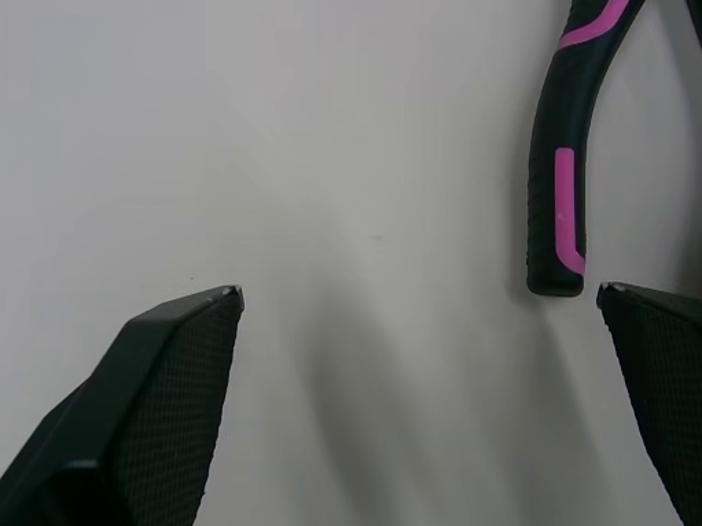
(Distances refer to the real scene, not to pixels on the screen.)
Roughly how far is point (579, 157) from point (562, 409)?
5.7 centimetres

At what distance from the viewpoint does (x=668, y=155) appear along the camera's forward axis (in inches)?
5.09

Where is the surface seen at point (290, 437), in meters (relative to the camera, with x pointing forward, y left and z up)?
(0.137, 0.015, -0.044)

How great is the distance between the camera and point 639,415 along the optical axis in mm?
87

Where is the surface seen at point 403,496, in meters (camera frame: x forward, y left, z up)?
(0.128, -0.012, -0.055)

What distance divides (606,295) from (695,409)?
0.028 m

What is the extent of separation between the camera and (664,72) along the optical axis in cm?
13.5

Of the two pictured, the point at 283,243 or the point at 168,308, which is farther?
the point at 283,243

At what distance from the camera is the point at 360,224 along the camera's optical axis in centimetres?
14.5

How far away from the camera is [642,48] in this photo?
5.41 inches

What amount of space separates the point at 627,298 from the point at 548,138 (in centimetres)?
4.6

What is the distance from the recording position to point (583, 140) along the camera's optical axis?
118 millimetres

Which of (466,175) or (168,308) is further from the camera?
(466,175)

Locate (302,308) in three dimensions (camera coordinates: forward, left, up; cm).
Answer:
(14.4, 1.3, -1.2)

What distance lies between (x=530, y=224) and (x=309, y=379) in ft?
0.218

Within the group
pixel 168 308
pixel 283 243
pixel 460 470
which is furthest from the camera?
pixel 283 243

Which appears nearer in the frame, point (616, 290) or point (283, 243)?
point (616, 290)

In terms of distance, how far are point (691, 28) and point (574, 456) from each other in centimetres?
11.2

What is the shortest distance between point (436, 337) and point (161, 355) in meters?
0.079

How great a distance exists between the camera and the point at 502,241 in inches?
5.28

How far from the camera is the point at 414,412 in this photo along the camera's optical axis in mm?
131

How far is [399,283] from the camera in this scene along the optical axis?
0.139m

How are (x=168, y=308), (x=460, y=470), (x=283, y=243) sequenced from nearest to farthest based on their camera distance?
(x=168, y=308), (x=460, y=470), (x=283, y=243)
